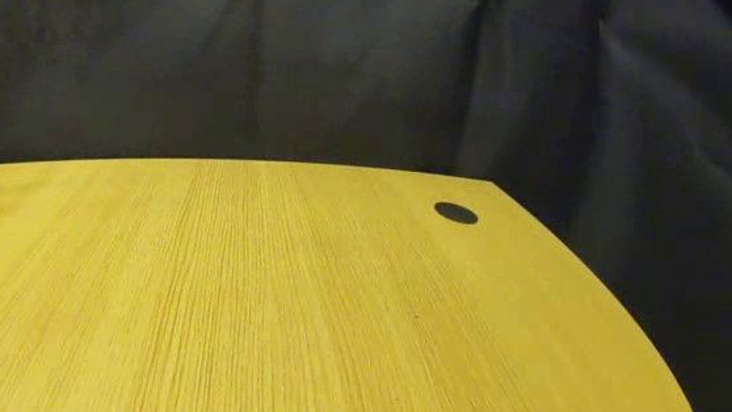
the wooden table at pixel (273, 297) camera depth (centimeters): 28.7
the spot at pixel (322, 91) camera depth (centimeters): 60.2
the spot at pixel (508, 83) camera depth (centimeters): 66.0
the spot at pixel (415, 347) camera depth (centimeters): 26.7
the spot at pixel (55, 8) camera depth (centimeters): 43.1
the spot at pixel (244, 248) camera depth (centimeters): 34.6
